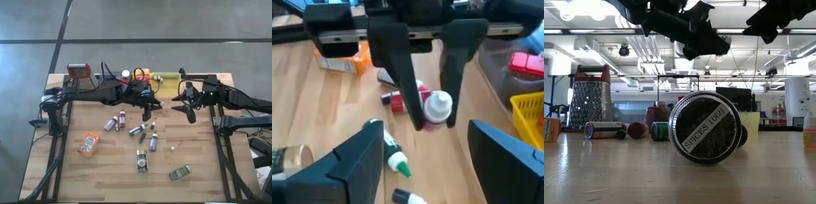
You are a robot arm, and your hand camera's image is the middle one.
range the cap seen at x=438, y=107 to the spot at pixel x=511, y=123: 31.6 centimeters
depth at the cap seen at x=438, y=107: 14.6 centimeters
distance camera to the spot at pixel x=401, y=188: 35.4 centimeters
